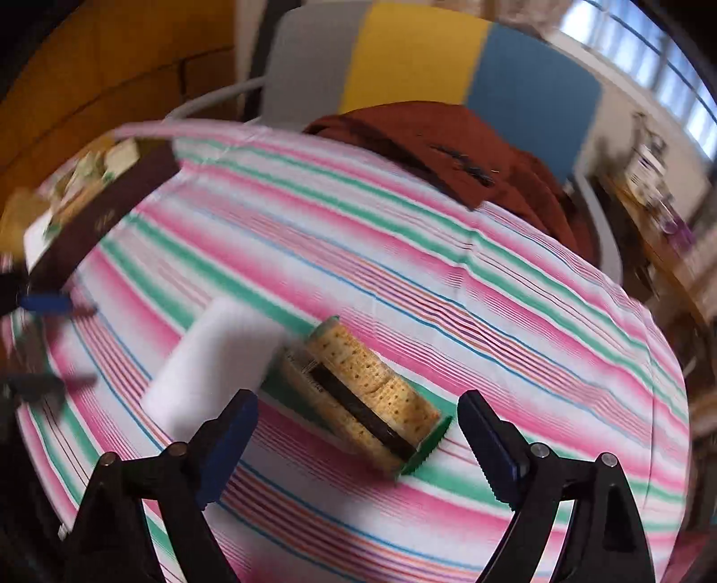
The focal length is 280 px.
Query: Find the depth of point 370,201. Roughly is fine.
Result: ~11 inches
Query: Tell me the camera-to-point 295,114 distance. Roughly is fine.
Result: ~32 inches
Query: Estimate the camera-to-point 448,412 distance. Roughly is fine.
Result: ~7 inches
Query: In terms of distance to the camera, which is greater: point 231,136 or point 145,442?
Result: point 231,136
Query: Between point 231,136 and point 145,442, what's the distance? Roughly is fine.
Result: ~17 inches
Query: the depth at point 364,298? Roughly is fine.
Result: ~8 inches
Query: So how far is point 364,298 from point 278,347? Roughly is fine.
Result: ~3 inches
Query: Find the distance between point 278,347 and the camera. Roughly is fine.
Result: ~7 inches
